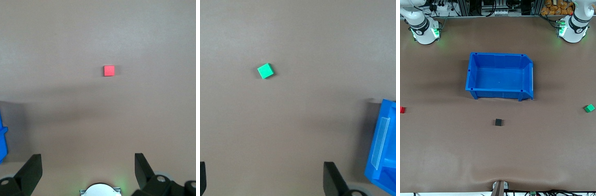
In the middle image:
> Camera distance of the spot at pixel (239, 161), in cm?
The distance from the camera to the spot at pixel (239, 161) is 65.9 centimeters.
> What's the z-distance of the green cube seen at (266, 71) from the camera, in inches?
The green cube seen at (266, 71) appears at a camera distance of 22.7 inches.
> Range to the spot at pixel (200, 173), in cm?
The z-distance from the camera to the spot at pixel (200, 173) is 13.5 centimeters.
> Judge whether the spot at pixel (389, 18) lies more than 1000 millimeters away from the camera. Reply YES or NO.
NO
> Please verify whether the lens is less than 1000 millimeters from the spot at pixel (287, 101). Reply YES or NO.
YES
